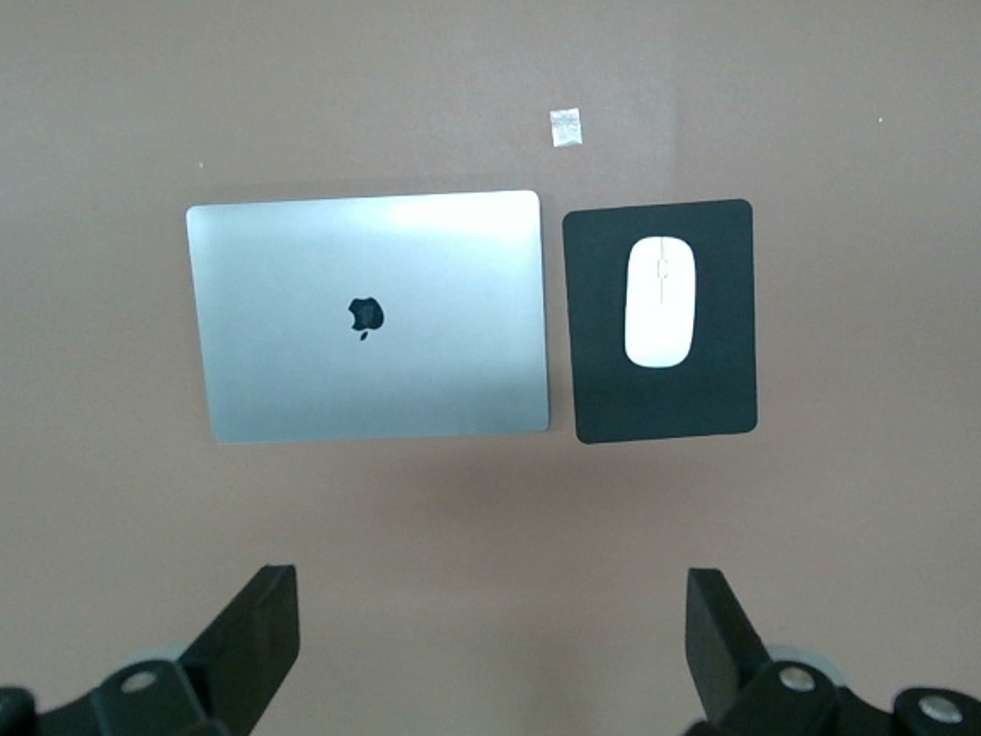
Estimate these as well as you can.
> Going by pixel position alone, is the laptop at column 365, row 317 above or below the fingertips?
In the 2D image, the laptop at column 365, row 317 is above the fingertips.
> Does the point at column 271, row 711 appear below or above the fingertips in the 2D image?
In the 2D image, the point at column 271, row 711 is below the fingertips.
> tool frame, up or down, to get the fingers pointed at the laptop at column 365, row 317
You'd move up.
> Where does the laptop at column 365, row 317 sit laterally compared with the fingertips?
13.8 centimeters to the left, roughly.
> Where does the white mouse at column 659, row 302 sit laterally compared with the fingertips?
11.8 centimeters to the right, roughly.
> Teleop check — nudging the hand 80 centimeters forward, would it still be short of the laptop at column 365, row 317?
no
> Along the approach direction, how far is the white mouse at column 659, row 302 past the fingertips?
Something like 41.8 centimeters.
